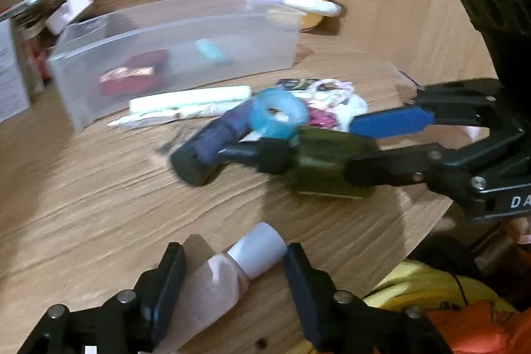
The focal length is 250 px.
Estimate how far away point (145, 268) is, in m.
0.12
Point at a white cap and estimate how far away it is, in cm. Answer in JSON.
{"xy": [261, 249], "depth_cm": 11.1}
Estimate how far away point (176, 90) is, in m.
0.23
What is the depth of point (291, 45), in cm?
24.8
